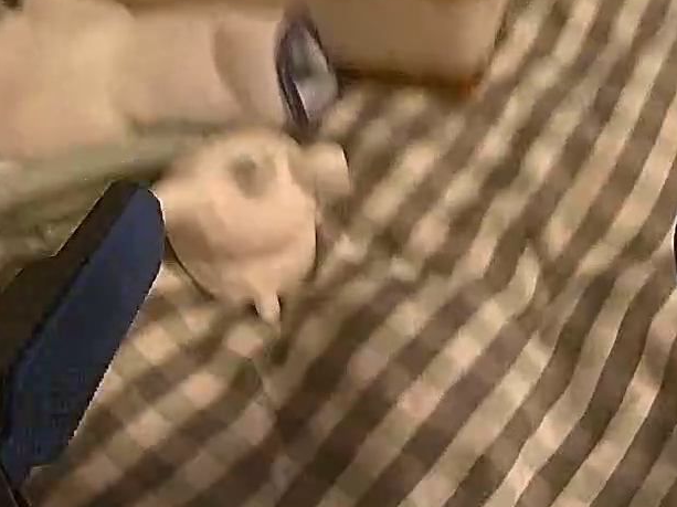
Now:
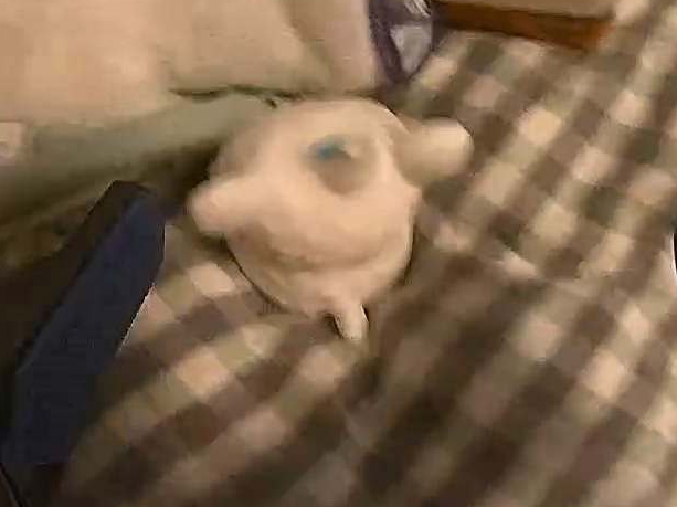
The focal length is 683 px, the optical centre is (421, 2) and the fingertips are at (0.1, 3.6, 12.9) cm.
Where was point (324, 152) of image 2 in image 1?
[239, 166]
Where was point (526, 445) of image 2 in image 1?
[398, 401]
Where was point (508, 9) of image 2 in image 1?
[397, 66]
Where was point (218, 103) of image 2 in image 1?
[165, 136]
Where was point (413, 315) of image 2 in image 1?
[316, 303]
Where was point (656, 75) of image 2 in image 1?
[517, 119]
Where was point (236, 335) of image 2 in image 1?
[179, 316]
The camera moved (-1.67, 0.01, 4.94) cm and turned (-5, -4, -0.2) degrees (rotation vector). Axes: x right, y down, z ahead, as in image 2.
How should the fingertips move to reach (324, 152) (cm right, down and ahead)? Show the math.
Match in image 1: (239, 166)
Lens distortion: too large to triangulate
Depth by eye: about 12.1 cm
Right of the camera = (x - centre x) * depth / focal length = (324 - 421) * 12.1 / 683 = -1.7 cm
Down from the camera = (y - centre y) * depth / focal length = (152 - 2) * 12.1 / 683 = 2.7 cm
Offset = (right, down, depth) - fingertips = (-1.7, 2.7, 12.1) - (0.1, 3.6, 12.9) = (-1.8, -0.9, -0.8) cm
Between the fingers? maybe
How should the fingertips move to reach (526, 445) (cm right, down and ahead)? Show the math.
Match in image 1: (398, 401)
Lens distortion: too large to triangulate
Depth by eye: about 11.9 cm
Right of the camera: about 2.2 cm
Down from the camera: about 9.2 cm
Offset = (right, down, depth) - fingertips = (2.2, 9.2, 11.9) - (0.1, 3.6, 12.9) = (2.1, 5.6, -1.0) cm
Between the fingers? no
